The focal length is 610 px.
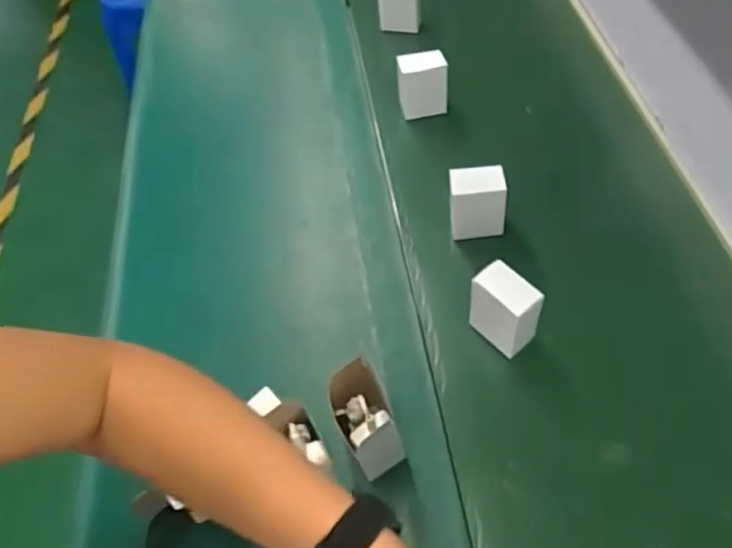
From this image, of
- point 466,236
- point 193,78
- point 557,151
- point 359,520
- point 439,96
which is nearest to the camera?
point 359,520

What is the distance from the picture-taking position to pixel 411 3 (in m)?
1.002

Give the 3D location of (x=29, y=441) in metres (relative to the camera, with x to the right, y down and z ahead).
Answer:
(-0.164, 0.081, 0.357)

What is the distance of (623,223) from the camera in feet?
3.138

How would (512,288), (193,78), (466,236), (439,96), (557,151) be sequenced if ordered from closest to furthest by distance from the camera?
(512,288)
(466,236)
(439,96)
(557,151)
(193,78)

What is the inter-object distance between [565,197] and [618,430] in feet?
1.553

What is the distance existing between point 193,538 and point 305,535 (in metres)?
0.314

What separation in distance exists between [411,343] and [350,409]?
0.117 m

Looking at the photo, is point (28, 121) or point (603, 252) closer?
point (603, 252)

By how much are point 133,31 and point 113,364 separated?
155.0 centimetres

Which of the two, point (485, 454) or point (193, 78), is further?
point (193, 78)

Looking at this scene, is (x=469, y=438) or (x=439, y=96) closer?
(x=469, y=438)

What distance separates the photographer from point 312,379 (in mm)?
746

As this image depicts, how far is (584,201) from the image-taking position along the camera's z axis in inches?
38.94

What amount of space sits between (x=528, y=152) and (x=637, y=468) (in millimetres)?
573

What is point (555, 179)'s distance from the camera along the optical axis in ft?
3.285

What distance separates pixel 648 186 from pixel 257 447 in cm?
81.3

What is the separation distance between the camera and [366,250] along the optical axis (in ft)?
2.605

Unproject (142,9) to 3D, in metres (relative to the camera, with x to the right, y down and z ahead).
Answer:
(-0.567, -0.693, 1.656)

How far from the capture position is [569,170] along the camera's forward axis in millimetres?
986

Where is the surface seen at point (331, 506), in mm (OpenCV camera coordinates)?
(-15, 126, 366)

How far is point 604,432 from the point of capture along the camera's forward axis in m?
0.631

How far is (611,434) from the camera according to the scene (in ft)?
2.070
